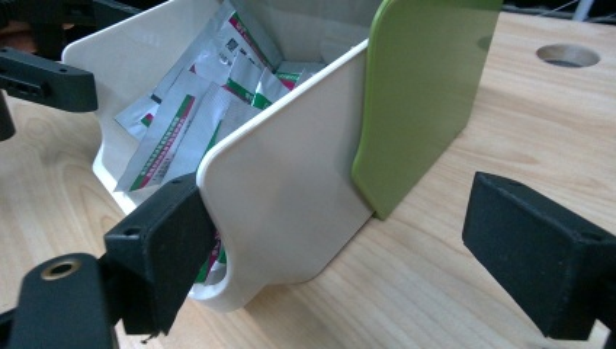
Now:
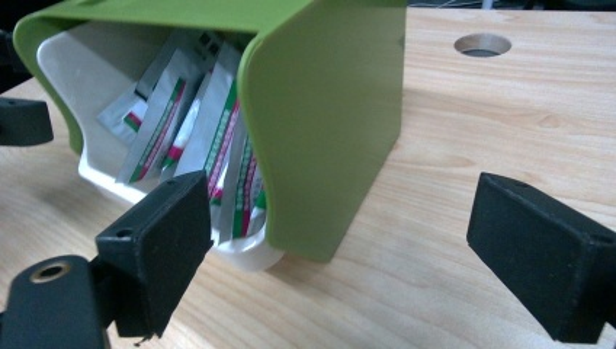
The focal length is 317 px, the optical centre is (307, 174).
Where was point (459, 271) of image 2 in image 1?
hidden
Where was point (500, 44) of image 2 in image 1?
[587, 57]
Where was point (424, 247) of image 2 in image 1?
hidden
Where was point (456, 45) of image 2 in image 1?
[539, 53]
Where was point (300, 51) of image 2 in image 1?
[416, 15]
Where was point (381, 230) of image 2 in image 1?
[436, 203]
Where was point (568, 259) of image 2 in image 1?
on the gripper
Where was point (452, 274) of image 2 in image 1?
hidden
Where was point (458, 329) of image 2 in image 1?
[497, 295]
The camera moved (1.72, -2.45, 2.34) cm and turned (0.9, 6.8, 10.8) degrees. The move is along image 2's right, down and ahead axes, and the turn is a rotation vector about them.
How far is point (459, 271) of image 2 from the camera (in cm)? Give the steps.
Match in image 1: hidden, so can't triangulate
Depth ≈ 16.0 cm
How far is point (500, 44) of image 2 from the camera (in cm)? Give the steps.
Match in image 1: (587, 57)
Lens distortion: small
With the camera's turn undone = (587, 57) rotated by (-0.9, -6.8, -10.8) degrees = (502, 30)
Parallax in y = 30 - 44 = -14 px
Pixels from centre = 30 - 174 = -144 px
Depth = (focal length · move down - pixels from centre · move ahead) / parallax = (317 · (-2.45) - (-144) · 2.34) / (-14) = (-776.65 - (-336.96)) / (-14) = -439.69 / (-14) = 31.4 cm
